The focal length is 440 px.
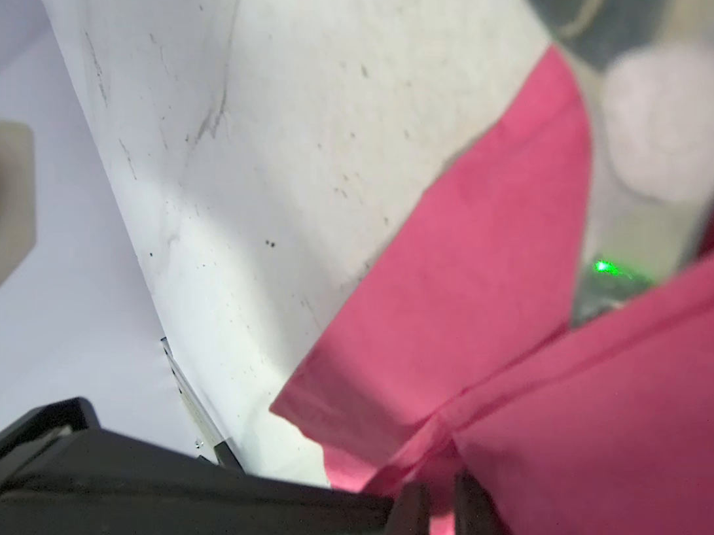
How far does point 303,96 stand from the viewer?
99 millimetres

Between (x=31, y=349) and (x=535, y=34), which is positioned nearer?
(x=535, y=34)

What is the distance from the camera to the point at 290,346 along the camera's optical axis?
6.73 inches

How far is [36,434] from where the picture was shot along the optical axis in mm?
142

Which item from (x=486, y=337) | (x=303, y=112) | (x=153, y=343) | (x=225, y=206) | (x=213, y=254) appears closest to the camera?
(x=486, y=337)

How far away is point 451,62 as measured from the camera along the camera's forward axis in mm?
61

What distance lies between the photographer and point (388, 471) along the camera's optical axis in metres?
0.10

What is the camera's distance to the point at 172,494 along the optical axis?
104 mm

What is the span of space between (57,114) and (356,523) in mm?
526

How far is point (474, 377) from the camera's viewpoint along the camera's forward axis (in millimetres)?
75

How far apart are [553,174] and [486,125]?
0.045ft

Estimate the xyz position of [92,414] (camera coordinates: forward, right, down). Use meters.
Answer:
(0.153, -0.078, 0.041)

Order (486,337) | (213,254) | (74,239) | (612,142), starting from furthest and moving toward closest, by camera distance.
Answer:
(74,239)
(213,254)
(486,337)
(612,142)

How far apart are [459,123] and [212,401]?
395 mm

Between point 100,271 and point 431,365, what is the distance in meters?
0.56

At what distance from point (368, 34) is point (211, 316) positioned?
0.766 ft

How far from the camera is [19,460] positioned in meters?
0.12

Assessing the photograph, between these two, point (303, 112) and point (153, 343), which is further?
point (153, 343)

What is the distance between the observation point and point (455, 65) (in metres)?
0.06

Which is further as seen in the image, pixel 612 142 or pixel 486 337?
pixel 486 337

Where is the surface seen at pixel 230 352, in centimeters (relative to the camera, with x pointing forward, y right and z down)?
(27.2, -6.9, 4.5)

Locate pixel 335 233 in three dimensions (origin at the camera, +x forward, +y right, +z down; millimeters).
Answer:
(109, -4, -8)
